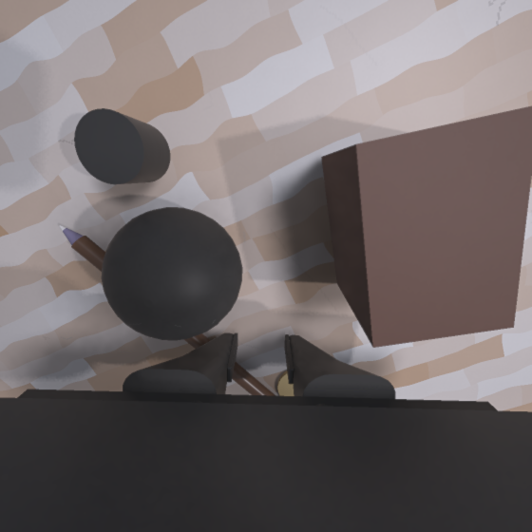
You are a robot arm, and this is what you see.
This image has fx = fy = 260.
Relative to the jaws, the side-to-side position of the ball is 2.2 centimeters left.
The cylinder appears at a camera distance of 7.9 centimeters.
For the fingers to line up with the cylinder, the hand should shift 4.1 centimeters left.
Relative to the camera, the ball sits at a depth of 6.9 centimeters.
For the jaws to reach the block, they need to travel 4.1 centimeters right, 5.9 centimeters up and 4.6 centimeters back.
